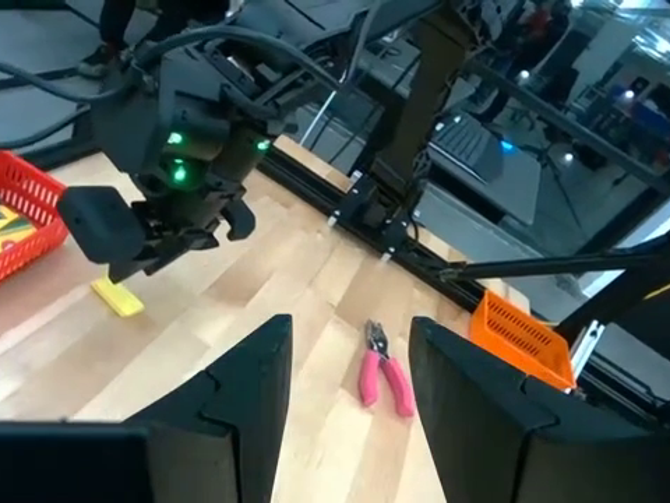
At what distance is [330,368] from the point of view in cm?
53.0

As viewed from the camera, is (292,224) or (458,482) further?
(292,224)

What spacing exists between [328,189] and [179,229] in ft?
1.580

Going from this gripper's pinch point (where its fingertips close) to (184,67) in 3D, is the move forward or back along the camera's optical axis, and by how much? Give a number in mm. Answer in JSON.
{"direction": "forward", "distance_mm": 172}

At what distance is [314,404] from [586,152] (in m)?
3.697

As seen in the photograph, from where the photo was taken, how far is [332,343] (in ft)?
1.840

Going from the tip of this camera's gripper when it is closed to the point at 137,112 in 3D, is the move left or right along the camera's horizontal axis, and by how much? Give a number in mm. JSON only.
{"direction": "left", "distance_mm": 127}

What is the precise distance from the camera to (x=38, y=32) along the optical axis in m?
2.519

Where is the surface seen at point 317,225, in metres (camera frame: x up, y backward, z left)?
(0.042, -0.743, 0.030)

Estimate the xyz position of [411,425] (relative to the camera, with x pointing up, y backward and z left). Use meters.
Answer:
(-0.202, -0.528, -0.087)

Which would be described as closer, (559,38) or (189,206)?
(189,206)

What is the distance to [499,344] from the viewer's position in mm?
673

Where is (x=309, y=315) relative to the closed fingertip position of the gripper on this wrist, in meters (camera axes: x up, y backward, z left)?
(-0.061, -0.467, 0.037)

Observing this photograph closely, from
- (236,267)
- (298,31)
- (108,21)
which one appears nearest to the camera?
(298,31)

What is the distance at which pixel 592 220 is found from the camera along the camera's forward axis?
3.654 m

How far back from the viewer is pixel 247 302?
0.538 m

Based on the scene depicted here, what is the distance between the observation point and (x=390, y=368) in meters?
0.560

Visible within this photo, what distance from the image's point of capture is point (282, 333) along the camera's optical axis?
0.304 feet

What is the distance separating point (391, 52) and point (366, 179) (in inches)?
23.27

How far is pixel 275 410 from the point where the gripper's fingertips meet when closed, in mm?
33

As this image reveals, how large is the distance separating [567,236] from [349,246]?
353.6 centimetres

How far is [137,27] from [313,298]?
254.3 centimetres

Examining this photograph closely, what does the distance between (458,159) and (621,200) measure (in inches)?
119.97

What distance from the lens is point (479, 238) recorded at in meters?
3.136

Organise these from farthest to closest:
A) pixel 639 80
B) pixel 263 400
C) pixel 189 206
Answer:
pixel 639 80 > pixel 189 206 > pixel 263 400

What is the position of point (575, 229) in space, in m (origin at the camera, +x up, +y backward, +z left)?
(0.171, -3.724, -1.918)

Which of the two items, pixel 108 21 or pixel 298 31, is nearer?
pixel 298 31
